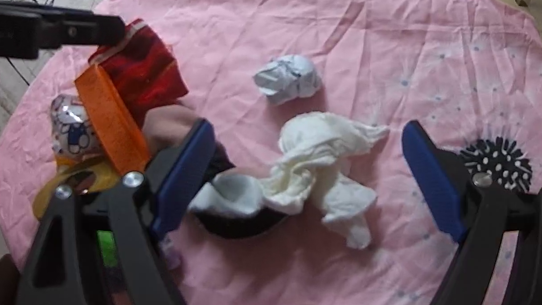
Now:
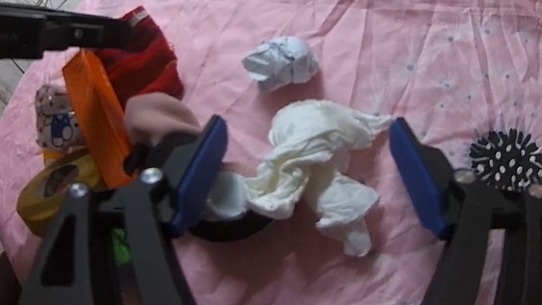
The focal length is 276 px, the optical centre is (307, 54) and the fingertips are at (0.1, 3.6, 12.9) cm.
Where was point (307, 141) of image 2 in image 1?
[314, 146]
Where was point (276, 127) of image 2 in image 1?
[285, 136]
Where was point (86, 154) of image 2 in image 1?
[102, 161]
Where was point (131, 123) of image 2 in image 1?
[151, 132]
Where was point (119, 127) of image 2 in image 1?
[136, 136]
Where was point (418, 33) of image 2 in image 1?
[412, 51]
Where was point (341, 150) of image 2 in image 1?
[343, 156]
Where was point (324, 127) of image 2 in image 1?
[328, 135]
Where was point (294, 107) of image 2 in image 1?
[301, 118]
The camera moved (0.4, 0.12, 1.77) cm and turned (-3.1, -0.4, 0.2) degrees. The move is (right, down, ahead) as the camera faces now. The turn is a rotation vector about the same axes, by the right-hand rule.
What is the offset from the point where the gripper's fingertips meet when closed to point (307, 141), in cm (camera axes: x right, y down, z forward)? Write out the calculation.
Same point in image 1: (314, 146)
Lens distortion: too large to triangulate
Depth by eye: about 10.5 cm
Right of the camera = (x - centre x) * depth / focal length = (307 - 307) * 10.5 / 276 = 0.0 cm
Down from the camera = (y - centre y) * depth / focal length = (141 - 54) * 10.5 / 276 = 3.3 cm
Offset = (right, down, depth) - fingertips = (0.0, 3.3, 10.5) - (0.1, 3.6, 12.9) = (-0.1, -0.3, -2.4) cm
Between the fingers? yes
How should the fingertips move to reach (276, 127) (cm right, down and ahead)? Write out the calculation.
Same point in image 1: (285, 136)
Lens distortion: small
Without the rotation = (285, 136) rotated by (3.1, 0.4, -0.2) degrees = (287, 120)
Parallax in x = 287 - 276 = 11 px
Pixels from centre = 287 - 307 = -20 px
Depth = (focal length * move right - pixels from centre * move ahead) / parallax = (276 * 0.4 - (-20) * 1.77) / 11 = (110.4 - (-35.4)) / 11 = 145.8 / 11 = 13.3 cm
Right of the camera: about -1.6 cm
Down from the camera: about 3.6 cm
Offset = (right, down, depth) - fingertips = (-1.6, 3.6, 13.3) - (0.1, 3.6, 12.9) = (-1.7, 0.0, 0.4) cm
Between the fingers? yes
